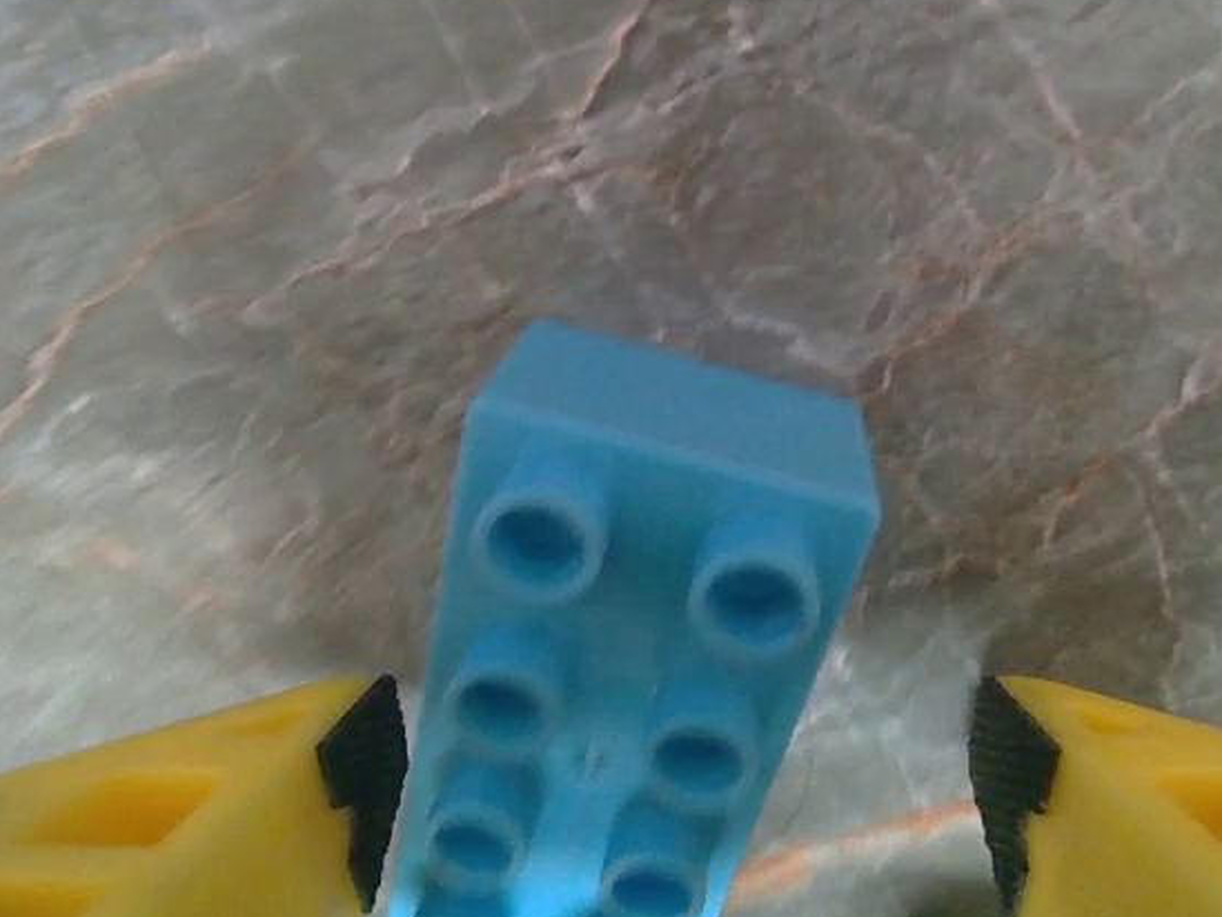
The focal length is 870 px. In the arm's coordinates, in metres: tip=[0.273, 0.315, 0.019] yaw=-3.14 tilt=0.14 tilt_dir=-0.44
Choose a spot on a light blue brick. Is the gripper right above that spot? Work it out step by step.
Light blue brick: pixel (653, 619)
Spot straight below the gripper: (686, 716)
Error right in the image ≈ -0.001 m
Error up in the image ≈ 0.026 m
Image right, in the arm's axes = (cos(yaw), sin(yaw)) = (cos(-3.14), sin(-3.14)) = (-1.000, -0.002)
Image up, in the arm's axes = (-sin(yaw), cos(yaw)) = (0.002, -1.000)
Move = error right × image right + error up × image up = -0.001 × (-1.000, -0.002) + 0.026 × (0.002, -1.000) = (0.001, -0.026) m
Target = tip + move = (0.273, 0.315) + (0.001, -0.026) = (0.274, 0.289) m
Distance to move = √(0.001² + (-0.026)²) = 0.026 m
Lined up (within 0.02 m)? 0.026 ≥ 0.02, so no
